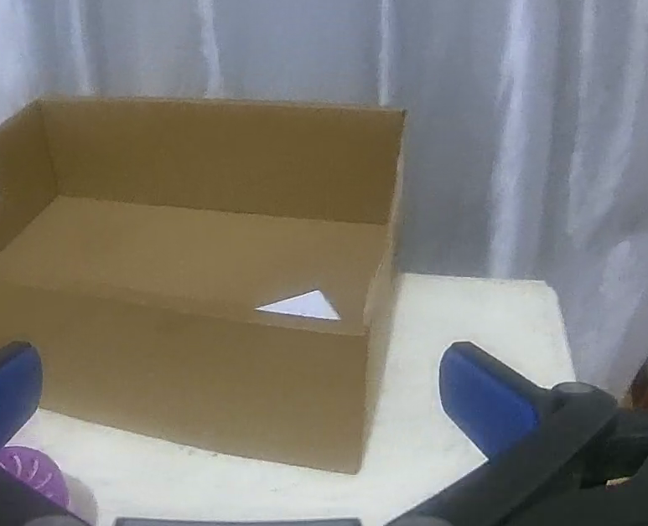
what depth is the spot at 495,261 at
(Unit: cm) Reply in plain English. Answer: The z-distance from the camera to the spot at 495,261 is 74.9 centimetres.
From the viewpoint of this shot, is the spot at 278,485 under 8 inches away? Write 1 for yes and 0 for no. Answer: 0
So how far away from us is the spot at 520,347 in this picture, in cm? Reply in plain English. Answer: From the viewpoint of this photo, the spot at 520,347 is 47.6 centimetres away.
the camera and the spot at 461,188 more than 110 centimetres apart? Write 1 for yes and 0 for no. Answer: 0
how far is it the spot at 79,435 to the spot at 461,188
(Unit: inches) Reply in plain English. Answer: The spot at 79,435 and the spot at 461,188 sit about 19.2 inches from each other.
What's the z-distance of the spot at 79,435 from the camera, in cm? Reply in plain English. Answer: Looking through the camera, the spot at 79,435 is about 39.5 centimetres away.
